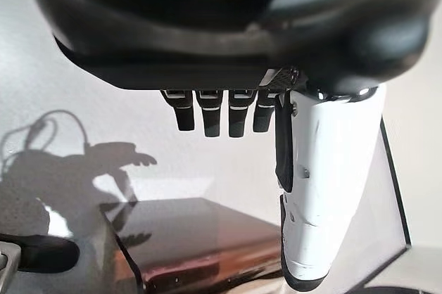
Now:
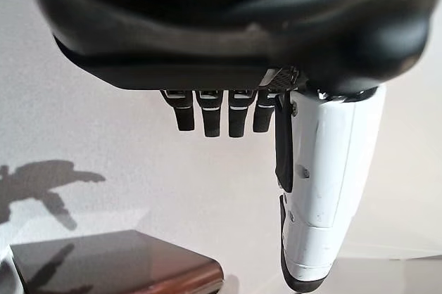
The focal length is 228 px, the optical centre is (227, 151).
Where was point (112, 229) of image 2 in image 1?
[182, 195]
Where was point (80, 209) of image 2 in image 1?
[154, 175]
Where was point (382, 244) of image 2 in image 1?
out of view
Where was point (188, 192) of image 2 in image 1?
[251, 163]
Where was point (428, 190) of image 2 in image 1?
out of view
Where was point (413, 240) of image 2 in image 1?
out of view
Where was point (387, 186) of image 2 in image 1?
out of view
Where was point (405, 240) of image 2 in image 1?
out of view
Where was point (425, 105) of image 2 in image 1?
out of view
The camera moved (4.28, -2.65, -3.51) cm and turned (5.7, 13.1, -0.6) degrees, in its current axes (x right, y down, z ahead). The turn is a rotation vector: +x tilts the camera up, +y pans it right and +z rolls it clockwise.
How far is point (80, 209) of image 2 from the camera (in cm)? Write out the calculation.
In image 1: (154, 175)
Lens distortion: small
Without the rotation = (154, 175) rotated by (-5.7, -13.1, 0.6) degrees = (88, 201)
Disparity in x = 88 - 80 = 8 px, too small to triangulate
Estimated depth: about 58.8 cm
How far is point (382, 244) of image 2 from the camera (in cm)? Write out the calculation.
In image 1: out of view, so can't triangulate
Estimated depth: about 153.5 cm
